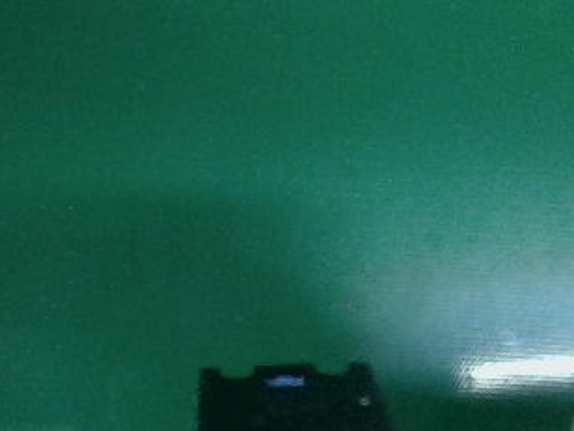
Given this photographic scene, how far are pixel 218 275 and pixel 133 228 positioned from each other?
2.0cm

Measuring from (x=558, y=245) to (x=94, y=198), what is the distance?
96 millimetres

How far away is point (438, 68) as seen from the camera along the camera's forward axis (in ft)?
0.578

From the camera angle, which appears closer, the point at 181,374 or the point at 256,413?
the point at 256,413

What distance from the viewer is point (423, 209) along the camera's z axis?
17.9cm

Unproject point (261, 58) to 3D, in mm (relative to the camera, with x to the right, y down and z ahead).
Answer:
(-5, -31, 172)

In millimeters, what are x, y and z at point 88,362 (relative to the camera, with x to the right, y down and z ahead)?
(-41, 31, 175)

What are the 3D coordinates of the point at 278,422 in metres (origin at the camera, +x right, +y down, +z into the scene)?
(-0.001, 0.034, 0.139)

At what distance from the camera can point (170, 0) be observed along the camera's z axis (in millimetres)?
168

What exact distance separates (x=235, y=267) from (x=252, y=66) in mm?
41

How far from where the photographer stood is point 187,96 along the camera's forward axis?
0.561 feet

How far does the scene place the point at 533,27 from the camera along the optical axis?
0.582 ft

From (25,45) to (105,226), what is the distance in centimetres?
3.8

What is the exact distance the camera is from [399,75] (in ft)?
0.576

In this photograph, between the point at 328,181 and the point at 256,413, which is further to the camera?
the point at 328,181

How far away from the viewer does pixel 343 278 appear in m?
0.179

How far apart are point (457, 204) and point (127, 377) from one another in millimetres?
77

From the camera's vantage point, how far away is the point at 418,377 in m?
0.184

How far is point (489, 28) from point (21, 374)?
117mm

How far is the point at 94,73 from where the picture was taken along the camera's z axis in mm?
168
